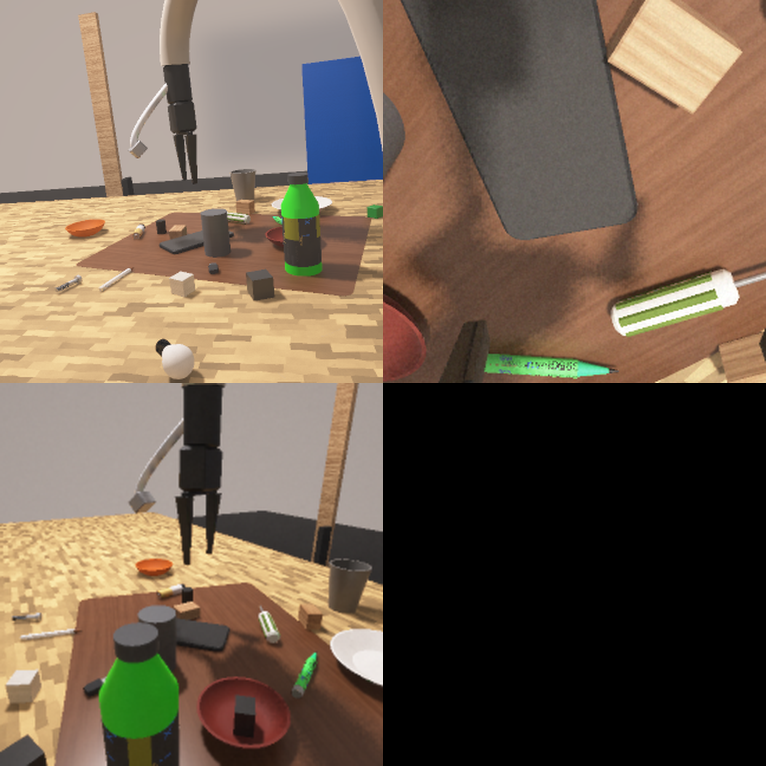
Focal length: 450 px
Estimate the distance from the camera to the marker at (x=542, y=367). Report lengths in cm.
30.8

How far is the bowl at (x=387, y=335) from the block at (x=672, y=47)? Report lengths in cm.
25.8

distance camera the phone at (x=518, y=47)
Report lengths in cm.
18.8

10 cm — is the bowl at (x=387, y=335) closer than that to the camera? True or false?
False

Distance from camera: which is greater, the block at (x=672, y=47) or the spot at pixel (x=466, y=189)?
spot at pixel (x=466, y=189)

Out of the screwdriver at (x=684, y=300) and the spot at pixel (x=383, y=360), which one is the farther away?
spot at pixel (x=383, y=360)

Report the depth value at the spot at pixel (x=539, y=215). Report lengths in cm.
23.5

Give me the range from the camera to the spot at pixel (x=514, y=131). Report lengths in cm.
20.8

